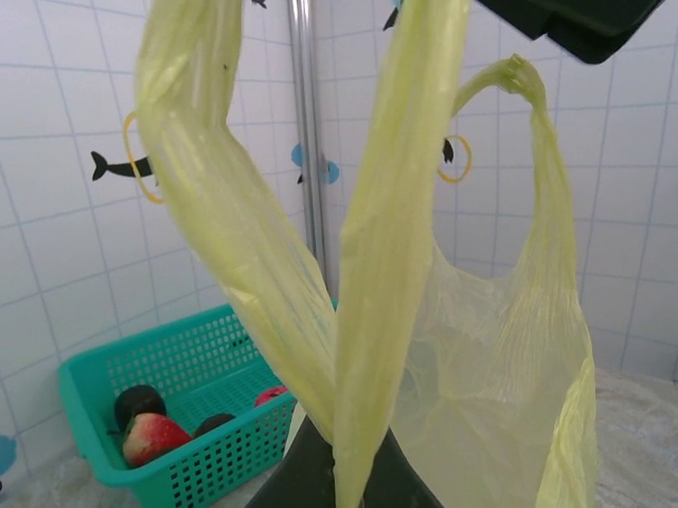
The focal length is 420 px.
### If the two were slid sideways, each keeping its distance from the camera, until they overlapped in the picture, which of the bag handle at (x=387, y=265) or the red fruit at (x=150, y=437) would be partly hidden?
the red fruit

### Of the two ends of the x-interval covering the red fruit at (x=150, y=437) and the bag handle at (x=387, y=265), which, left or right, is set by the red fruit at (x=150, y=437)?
left

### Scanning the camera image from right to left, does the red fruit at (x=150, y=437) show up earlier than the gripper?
no

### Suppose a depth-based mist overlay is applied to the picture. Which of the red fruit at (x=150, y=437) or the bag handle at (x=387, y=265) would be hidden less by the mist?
the bag handle

